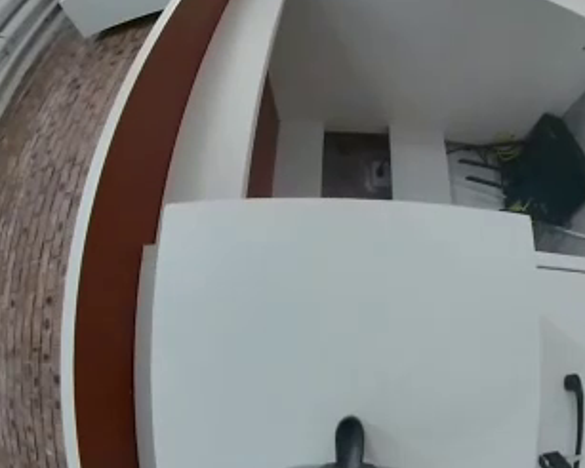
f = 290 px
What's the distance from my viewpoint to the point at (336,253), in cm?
13.0cm
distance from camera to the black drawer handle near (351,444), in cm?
9.1cm
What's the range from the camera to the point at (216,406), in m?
0.114m
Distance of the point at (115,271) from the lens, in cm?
20.6cm
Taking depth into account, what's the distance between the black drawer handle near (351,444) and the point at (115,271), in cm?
20.0cm
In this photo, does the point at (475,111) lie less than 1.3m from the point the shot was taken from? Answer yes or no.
Yes
